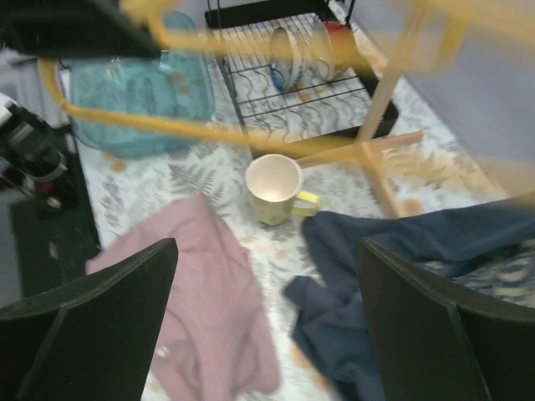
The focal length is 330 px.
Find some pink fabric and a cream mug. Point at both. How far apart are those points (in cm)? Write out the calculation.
Pink fabric: pixel (214, 355), depth ≈ 44.1 cm
Cream mug: pixel (273, 175), depth ≈ 50.1 cm
Offset across the image ≈ 26.0 cm
Depth offset = 50.1 - 44.1 = 6.0 cm
Straight-line distance = √(offset across the image² + depth offset²) = √(26.0² + 6.0²) = 26.7 cm
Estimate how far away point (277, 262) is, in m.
0.54
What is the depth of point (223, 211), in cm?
58.0
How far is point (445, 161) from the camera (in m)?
0.64
